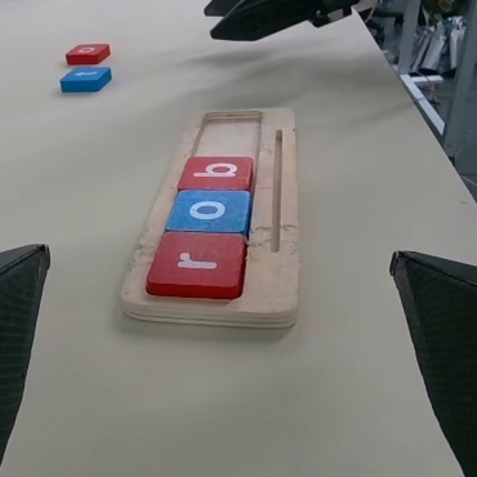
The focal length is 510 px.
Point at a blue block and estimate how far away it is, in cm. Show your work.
Position in the image: (200, 210)
Edges: (173, 210), (251, 212)
Apparent size = sqrt((251 - 173)^2 + (212 - 210)^2) = 78 px
Physical size ≈ 3.0 cm
Depth = focal length * physical size / apparent size = 510 * 3.0 / 78 = 19.6 cm
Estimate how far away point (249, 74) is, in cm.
35.2
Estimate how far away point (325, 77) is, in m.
0.332
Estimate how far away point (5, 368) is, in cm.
7.7
